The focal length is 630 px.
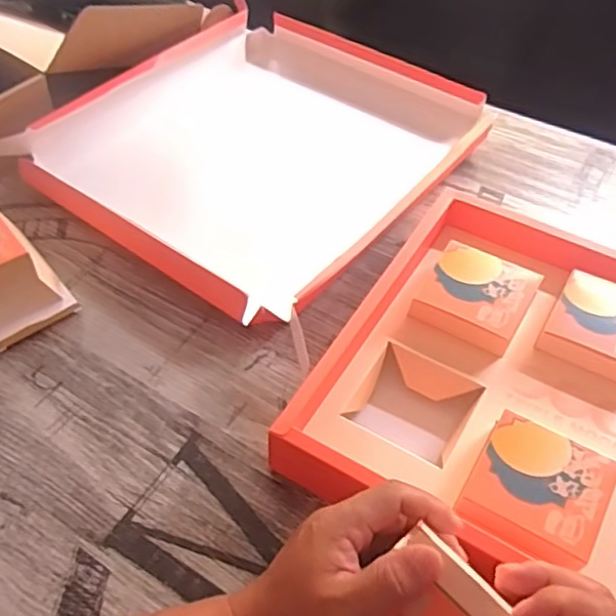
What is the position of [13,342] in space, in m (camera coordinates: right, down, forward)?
(-0.268, 0.034, 0.550)

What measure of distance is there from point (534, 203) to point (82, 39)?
0.532 metres

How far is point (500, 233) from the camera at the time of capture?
63.0cm

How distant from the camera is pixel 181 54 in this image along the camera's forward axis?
0.830 metres

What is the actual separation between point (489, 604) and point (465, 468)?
0.501 ft

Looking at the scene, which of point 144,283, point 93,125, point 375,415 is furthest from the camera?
point 93,125

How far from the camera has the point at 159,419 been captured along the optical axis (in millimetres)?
514

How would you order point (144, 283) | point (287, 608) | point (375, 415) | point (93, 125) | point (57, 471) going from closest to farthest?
point (287, 608) < point (57, 471) < point (375, 415) < point (144, 283) < point (93, 125)

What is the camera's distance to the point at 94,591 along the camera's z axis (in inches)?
16.45

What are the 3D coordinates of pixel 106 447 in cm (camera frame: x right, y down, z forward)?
(-16.6, 11.6, 49.4)

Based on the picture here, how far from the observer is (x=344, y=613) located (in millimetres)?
322

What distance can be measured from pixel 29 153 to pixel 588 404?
621 mm

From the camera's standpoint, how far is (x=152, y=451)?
0.495 meters

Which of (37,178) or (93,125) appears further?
(93,125)

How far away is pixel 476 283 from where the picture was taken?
561 mm

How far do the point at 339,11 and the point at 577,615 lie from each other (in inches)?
80.83

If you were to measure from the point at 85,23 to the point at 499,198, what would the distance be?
0.493 meters

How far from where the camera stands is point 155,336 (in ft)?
1.876

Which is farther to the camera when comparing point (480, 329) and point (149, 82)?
point (149, 82)

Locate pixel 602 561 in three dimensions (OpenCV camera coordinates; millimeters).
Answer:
(202, 178, 438)

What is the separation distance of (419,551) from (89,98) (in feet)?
2.115

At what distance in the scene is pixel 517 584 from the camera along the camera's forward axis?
34.0cm

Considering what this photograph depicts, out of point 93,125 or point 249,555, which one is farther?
point 93,125
